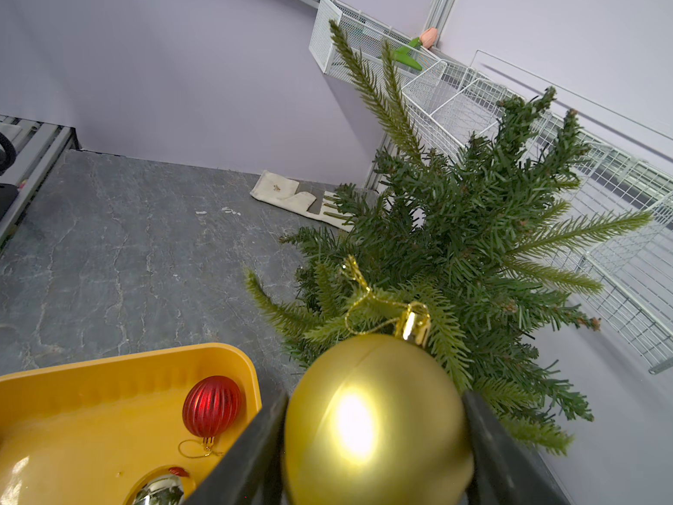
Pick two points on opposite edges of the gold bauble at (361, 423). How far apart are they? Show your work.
Real span ≈ 4.8 cm
Edge pixels: (285, 423), (466, 423)
Span in pixels = 466 − 285 = 181 px
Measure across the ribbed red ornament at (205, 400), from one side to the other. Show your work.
Real span ≈ 5.4 cm
Edge pixels: (192, 387), (229, 424)
Span in pixels = √((229 − 192)² + (424 − 387)²) = 52 px
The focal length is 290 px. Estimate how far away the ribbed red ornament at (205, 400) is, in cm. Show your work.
Depth = focal length × real span / span in pixels = 290 × 5.4 / 52 = 30.1 cm
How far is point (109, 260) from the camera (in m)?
0.43
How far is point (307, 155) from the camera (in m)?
0.81
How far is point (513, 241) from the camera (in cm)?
18.8
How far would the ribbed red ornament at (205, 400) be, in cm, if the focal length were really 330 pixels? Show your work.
Depth = focal length × real span / span in pixels = 330 × 5.4 / 52 = 34.3 cm
